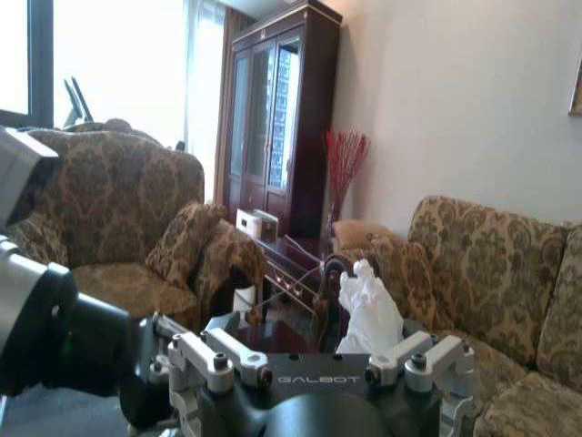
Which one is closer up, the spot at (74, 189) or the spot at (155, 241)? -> It looks like the spot at (74, 189) is nearer.
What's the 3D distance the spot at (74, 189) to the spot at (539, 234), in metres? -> It comes to 2.4 meters.
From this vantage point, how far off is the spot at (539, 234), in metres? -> 1.4 meters from the camera.
